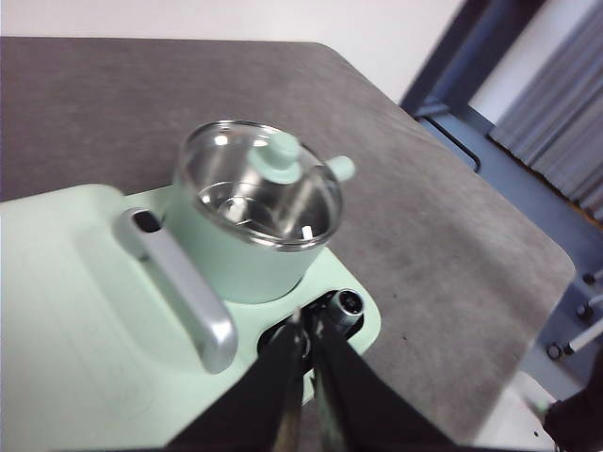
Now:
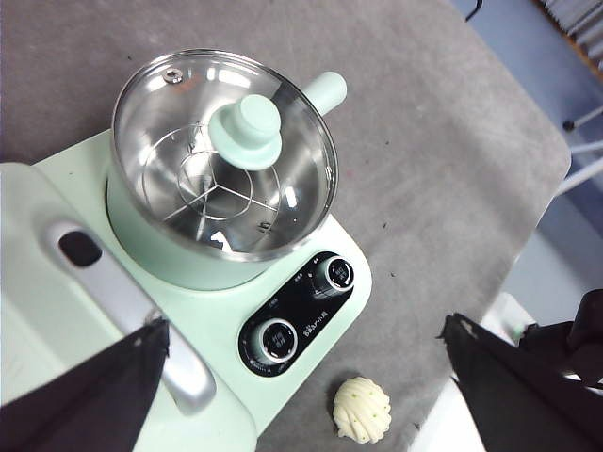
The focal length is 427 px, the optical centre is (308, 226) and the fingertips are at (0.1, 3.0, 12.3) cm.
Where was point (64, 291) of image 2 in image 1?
[126, 266]
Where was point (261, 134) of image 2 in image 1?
[287, 154]
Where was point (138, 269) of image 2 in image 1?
[192, 265]
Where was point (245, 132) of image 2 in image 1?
[275, 153]
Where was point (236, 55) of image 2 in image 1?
[269, 127]
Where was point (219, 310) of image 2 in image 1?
[244, 318]
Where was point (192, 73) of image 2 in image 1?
[236, 140]
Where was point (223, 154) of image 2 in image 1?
[258, 176]
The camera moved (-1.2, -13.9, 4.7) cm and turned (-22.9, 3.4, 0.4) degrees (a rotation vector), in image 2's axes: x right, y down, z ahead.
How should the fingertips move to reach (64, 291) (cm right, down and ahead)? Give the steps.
In image 1: (126, 266)
Lens distortion: small
With the camera's turn undone = (126, 266) rotated by (22.9, -3.4, -0.4) degrees = (86, 91)
Disparity in y = 91 - 291 = -200 px
Pixels from centre = 91 - 226 = -135 px
Depth = (focal length · move down - pixels from centre · move ahead) / disparity = (427 · (-13.9) - (-135) · 4.7) / (-200) = (-5935.3 - (-634.5)) / (-200) = -5300.8 / (-200) = 26.5 cm
Right of the camera = (x - centre x) · depth / focal length = (64 - 308) · 26.5 / 427 = -15.1 cm
Down from the camera = (y - centre y) · depth / focal length = (291 - 226) · 26.5 / 427 = 4.0 cm
Offset = (right, down, depth) - fingertips = (-15.1, 4.0, 26.5) - (0.1, 3.0, 12.3) = (-15.2, 1.0, 14.2) cm
If I closed now, would that point be between the fingertips? no
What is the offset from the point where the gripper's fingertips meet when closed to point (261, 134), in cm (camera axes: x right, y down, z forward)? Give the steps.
In image 1: (287, 154)
Lens distortion: small
With the camera's turn undone = (287, 154) rotated by (22.9, -3.4, -0.4) degrees = (254, -46)
Disparity in y = -46 - 134 = -180 px
Pixels from centre = -46 - 226 = -272 px
Depth = (focal length · move down - pixels from centre · move ahead) / disparity = (427 · (-13.9) - (-272) · 4.7) / (-180) = (-5935.3 - (-1278.4)) / (-180) = -4656.9 / (-180) = 25.9 cm
Right of the camera = (x - centre x) · depth / focal length = (261 - 308) · 25.9 / 427 = -2.9 cm
Down from the camera = (y - centre y) · depth / focal length = (134 - 226) · 25.9 / 427 = -5.6 cm
Offset = (right, down, depth) - fingertips = (-2.9, -5.6, 25.9) - (0.1, 3.0, 12.3) = (-3.0, -8.6, 13.6) cm
If I closed now, would that point be between the fingertips? no
